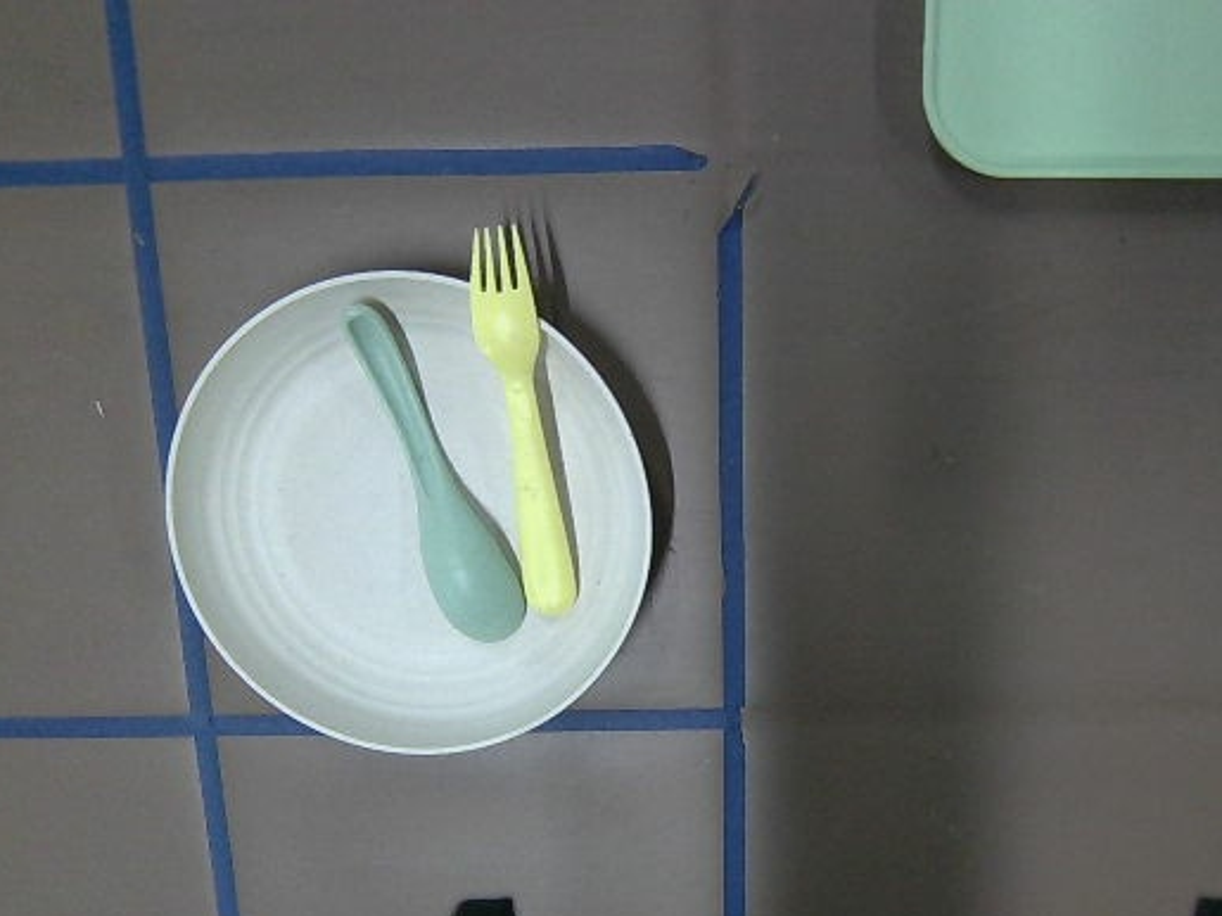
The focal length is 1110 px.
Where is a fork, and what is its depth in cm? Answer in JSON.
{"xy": [504, 314], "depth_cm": 43.2}
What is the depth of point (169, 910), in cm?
52.4
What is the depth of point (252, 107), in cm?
44.6
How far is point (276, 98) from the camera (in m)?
0.445
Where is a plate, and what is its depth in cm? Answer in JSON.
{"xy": [288, 487], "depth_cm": 47.9}
